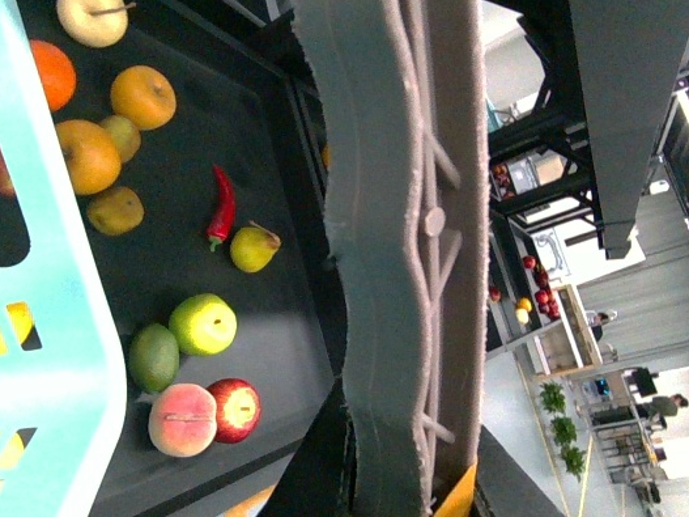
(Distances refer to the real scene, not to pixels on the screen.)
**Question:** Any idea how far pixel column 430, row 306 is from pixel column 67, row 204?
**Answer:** 20.8 centimetres

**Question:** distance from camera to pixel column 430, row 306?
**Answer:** 6.3 centimetres

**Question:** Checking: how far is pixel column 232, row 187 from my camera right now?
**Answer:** 86.6 centimetres

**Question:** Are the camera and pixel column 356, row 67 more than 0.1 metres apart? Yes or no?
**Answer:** no

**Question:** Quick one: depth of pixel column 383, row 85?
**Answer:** 6.1 centimetres

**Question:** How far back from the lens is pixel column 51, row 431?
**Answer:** 22.3 centimetres

